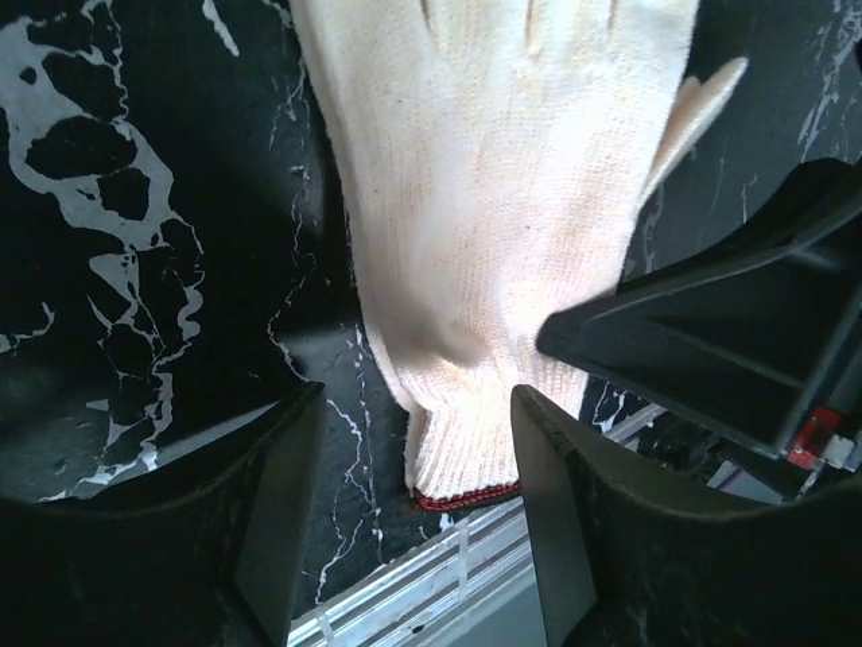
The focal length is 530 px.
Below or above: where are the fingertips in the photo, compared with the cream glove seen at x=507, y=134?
below
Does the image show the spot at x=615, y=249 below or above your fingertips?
above
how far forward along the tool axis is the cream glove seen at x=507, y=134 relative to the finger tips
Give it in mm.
45
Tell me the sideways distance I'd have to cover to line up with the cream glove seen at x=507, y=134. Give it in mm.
right by 23
